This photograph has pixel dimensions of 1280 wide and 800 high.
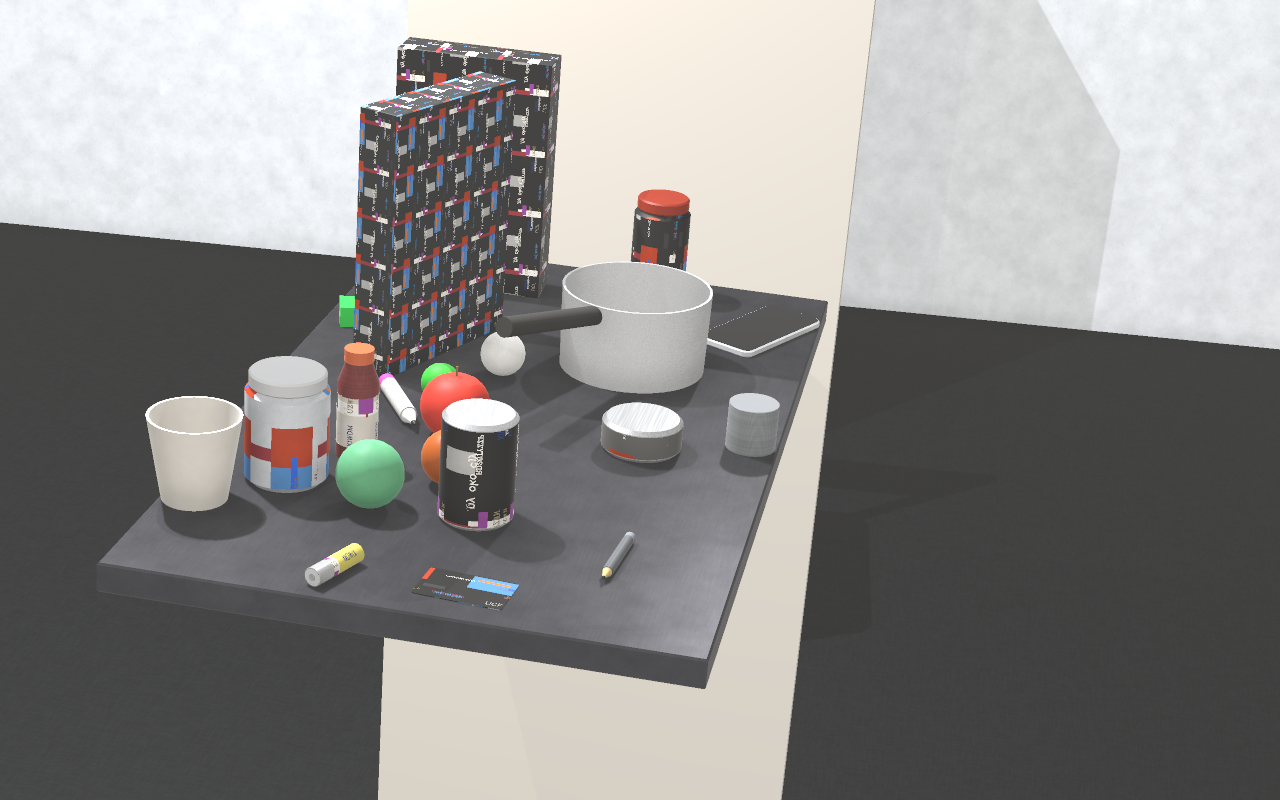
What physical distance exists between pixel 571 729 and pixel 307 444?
1124mm

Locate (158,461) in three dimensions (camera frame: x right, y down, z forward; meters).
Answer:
(-0.456, 0.058, 2.169)

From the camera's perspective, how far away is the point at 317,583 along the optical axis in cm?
205.7

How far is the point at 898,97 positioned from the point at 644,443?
3171mm

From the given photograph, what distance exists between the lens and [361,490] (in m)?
2.18

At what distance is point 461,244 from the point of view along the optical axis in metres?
2.57

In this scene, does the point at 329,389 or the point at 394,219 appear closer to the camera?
the point at 329,389

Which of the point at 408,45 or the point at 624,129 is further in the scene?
the point at 624,129

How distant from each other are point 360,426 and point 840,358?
3.05m

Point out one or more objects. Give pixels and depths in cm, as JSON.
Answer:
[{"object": "card", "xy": [465, 588], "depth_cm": 207.9}, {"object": "ball", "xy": [502, 354], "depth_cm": 252.4}]

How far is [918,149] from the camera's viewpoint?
5.42 m

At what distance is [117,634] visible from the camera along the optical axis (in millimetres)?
3829

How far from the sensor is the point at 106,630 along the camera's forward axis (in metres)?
3.84

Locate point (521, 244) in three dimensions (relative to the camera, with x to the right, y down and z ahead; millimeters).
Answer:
(-143, -188, 2768)

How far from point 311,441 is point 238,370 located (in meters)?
2.75

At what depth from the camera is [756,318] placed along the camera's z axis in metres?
2.76

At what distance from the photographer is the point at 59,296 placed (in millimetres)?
5238

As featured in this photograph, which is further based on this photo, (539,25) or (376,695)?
(376,695)
